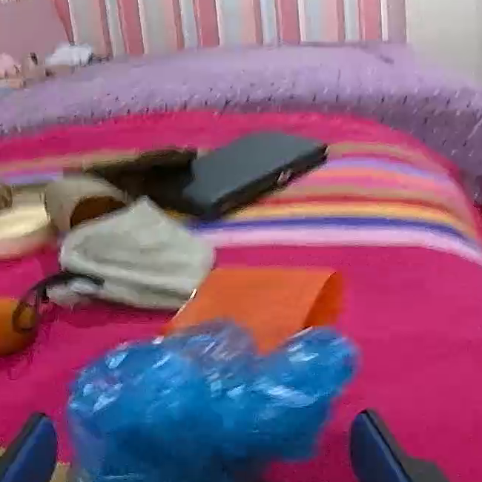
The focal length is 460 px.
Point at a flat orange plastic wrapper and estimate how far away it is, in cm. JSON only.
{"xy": [267, 301], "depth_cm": 18.1}
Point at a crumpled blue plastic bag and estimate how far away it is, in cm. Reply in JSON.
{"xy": [193, 442], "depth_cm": 10.3}
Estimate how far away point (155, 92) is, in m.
1.081
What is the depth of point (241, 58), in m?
1.524
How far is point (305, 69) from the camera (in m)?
1.156
